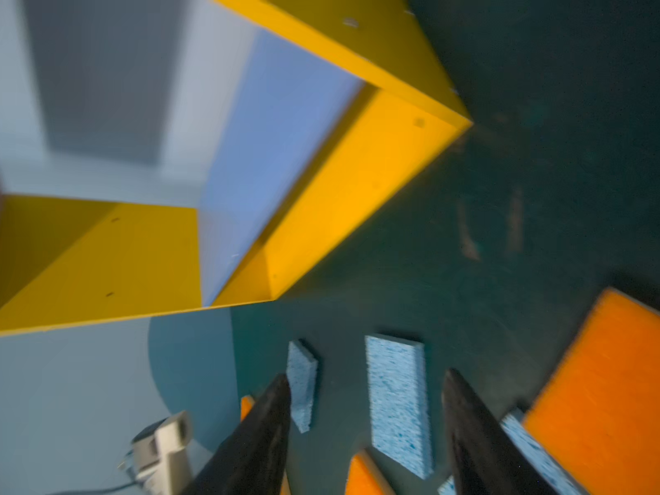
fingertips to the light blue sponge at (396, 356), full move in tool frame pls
4.2 cm to the right, 17.4 cm down, 15.6 cm forward
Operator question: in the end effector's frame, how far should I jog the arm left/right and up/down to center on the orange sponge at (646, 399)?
17.1 cm to the right, 7.3 cm down
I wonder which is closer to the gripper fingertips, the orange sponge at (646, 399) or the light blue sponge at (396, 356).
The orange sponge
